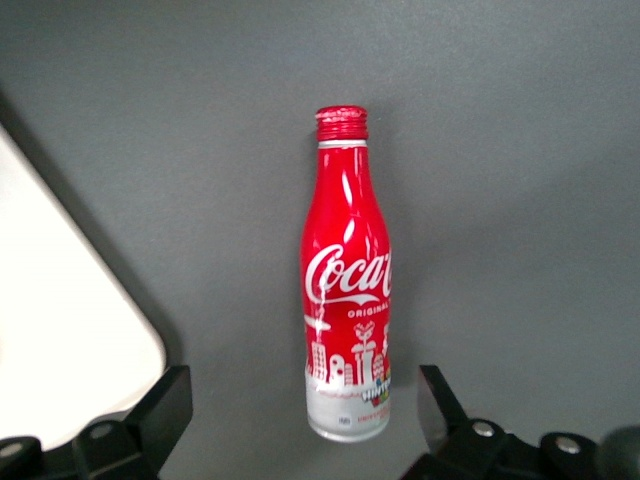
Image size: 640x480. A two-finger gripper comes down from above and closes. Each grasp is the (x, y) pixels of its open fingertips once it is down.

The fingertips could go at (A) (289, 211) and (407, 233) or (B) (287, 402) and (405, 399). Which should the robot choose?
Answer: A

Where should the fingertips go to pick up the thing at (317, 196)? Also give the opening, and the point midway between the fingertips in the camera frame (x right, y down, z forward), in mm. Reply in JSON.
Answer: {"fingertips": [[286, 275], [407, 271]], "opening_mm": 71, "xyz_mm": [13, 19, 226]}

